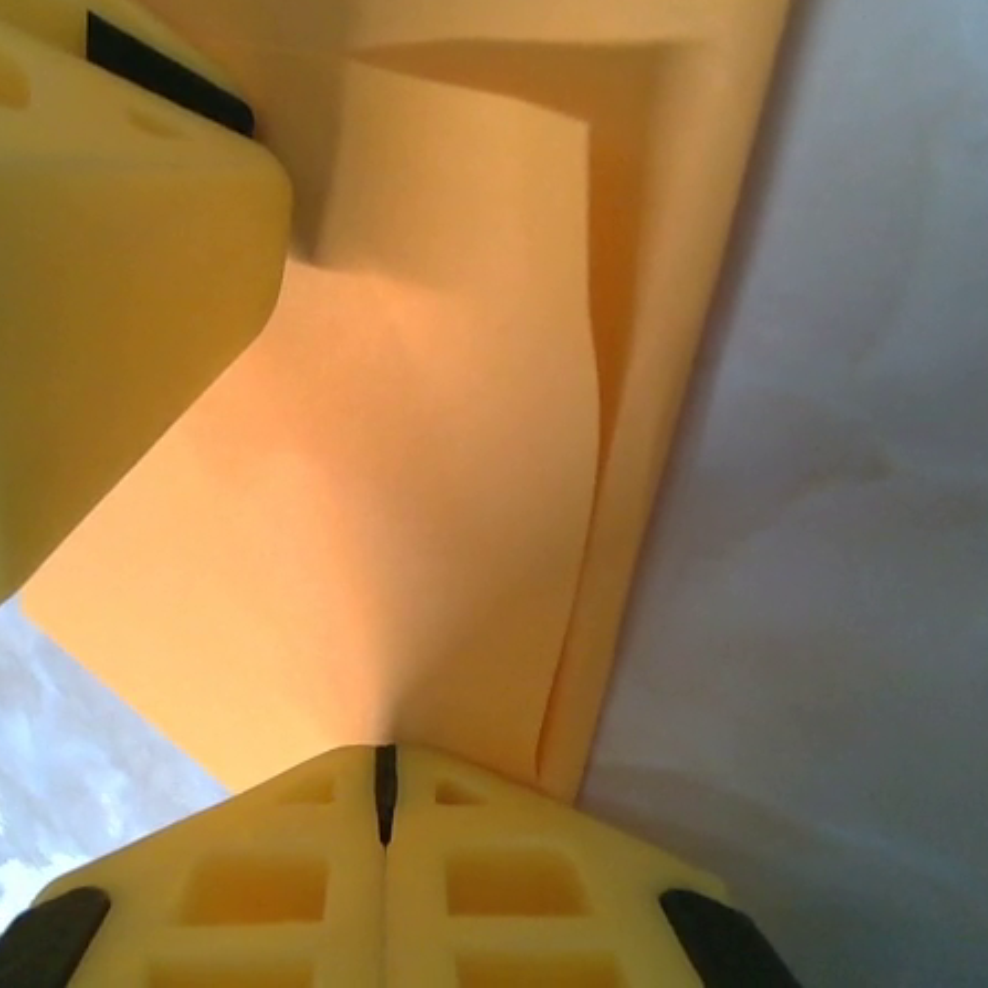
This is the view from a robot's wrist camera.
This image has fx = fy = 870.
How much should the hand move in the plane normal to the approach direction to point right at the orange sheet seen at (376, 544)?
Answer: 1 mm to the left, then 27 mm up
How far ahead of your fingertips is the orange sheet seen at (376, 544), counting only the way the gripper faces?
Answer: Approx. 7 mm
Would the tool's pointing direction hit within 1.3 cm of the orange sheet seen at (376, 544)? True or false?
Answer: False
